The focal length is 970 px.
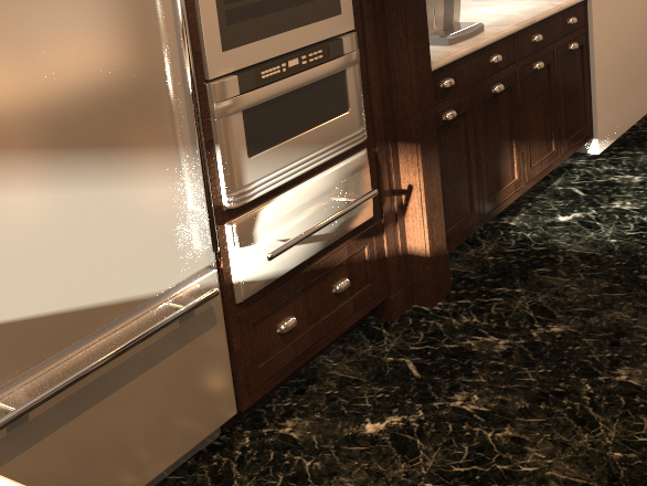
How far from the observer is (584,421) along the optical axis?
9.97 feet

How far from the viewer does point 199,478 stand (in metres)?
3.02

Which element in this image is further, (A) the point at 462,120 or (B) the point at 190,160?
(A) the point at 462,120

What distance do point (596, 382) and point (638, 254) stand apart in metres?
1.04

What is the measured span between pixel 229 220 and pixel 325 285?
590 millimetres

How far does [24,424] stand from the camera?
2453 mm

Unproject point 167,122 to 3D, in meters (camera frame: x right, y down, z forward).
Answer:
(-0.43, -0.33, 2.67)

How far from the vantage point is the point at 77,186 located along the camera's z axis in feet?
8.07

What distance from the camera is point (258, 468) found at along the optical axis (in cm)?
302

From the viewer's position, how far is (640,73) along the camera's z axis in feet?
19.1

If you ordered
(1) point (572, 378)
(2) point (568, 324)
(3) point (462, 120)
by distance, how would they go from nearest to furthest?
(1) point (572, 378) → (2) point (568, 324) → (3) point (462, 120)

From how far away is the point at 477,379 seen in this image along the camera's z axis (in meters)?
3.33

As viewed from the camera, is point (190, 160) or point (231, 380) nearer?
point (190, 160)

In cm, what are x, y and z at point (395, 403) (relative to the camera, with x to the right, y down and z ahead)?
(23, 51, 326)

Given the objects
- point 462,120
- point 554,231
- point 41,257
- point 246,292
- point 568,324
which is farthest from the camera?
point 554,231

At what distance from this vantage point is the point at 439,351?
11.6 feet

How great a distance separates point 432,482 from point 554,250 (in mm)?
1647

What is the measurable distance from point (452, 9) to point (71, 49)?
2292mm

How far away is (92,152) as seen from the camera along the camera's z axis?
8.13 ft

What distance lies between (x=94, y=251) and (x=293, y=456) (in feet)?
3.08

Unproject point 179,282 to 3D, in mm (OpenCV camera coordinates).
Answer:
(-403, 105, 2813)

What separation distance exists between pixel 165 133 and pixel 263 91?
39cm

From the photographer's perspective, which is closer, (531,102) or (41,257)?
(41,257)
